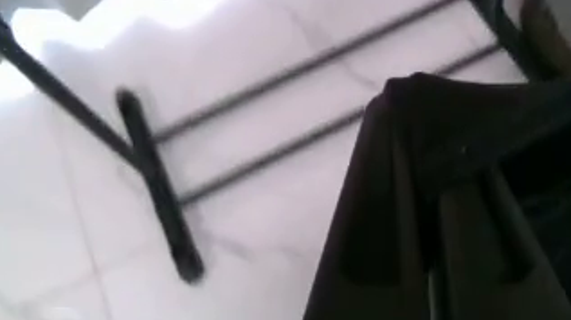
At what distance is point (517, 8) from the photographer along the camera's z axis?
108.7 cm

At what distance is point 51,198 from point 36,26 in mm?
386

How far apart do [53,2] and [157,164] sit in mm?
451

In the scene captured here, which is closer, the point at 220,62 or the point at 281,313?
the point at 281,313

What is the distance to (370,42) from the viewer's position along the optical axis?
1.135 m

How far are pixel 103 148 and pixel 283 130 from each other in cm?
33.5

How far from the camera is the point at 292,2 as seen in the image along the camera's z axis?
3.939ft

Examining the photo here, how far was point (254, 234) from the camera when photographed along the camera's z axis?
3.383 ft

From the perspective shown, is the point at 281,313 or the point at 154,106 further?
the point at 154,106

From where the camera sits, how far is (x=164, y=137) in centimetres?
112.6

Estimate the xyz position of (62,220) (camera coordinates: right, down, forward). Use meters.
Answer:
(-0.385, 0.103, 1.095)

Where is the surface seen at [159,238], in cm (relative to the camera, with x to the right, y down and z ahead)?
(-21.1, 13.3, 105.6)

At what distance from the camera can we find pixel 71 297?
104.0 cm

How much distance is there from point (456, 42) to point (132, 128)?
63.2 cm

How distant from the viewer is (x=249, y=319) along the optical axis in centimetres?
98.0

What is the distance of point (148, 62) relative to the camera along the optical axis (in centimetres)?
119.6

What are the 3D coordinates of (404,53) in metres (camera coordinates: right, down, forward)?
(0.233, -0.208, 1.116)

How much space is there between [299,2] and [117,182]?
49.7cm

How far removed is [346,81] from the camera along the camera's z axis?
3.658 ft

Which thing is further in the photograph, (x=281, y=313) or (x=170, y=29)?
(x=170, y=29)

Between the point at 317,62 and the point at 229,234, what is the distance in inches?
14.43
